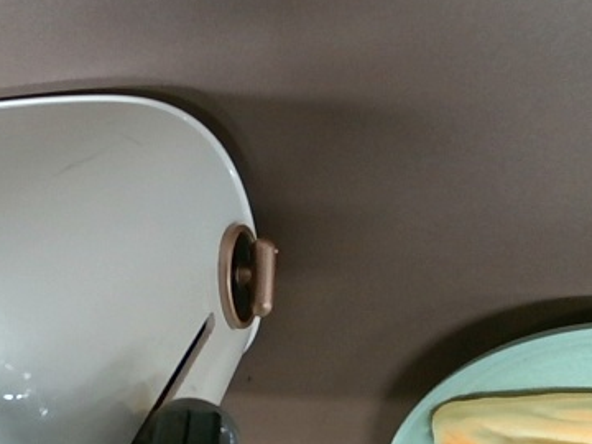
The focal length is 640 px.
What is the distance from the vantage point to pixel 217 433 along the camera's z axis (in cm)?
13.8

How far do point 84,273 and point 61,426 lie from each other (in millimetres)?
38

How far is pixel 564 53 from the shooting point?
22.7cm

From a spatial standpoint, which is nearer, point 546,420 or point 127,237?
point 127,237

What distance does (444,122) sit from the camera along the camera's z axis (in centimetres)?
24.4

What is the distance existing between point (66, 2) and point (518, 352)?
0.23 metres

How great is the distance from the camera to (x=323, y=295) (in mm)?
285

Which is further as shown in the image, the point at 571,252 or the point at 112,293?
the point at 571,252

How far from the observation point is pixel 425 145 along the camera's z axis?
0.25 meters

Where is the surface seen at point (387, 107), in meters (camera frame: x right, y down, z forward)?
(0.034, -0.044, 0.246)

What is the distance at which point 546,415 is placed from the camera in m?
0.27

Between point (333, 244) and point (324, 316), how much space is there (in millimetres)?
37

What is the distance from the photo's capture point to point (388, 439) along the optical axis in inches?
12.34

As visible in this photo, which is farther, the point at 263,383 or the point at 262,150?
the point at 263,383

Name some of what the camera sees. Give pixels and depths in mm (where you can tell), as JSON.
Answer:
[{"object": "brown round knob", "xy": [245, 275], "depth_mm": 234}, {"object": "pale-grey toaster button", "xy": [226, 438]}]

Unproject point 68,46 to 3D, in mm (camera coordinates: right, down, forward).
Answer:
(-96, -74, 258)

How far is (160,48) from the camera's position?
0.25 meters

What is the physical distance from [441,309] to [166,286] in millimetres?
138
